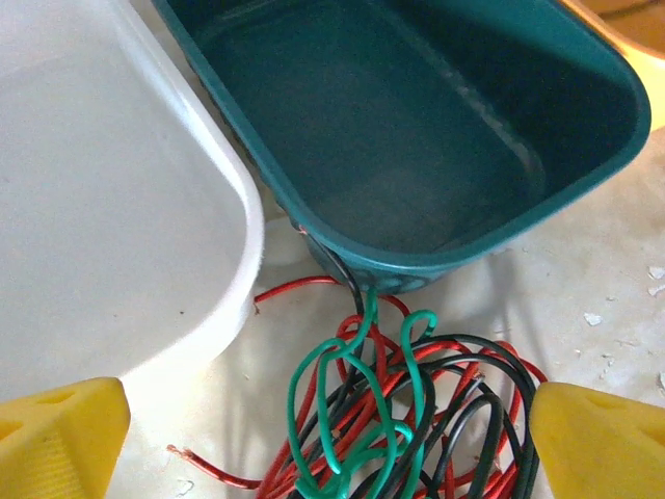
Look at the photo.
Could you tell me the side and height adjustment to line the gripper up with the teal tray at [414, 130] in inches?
It needs 1.9 in to the right and 1.2 in up.
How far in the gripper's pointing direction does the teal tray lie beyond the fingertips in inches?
6.9 in forward.
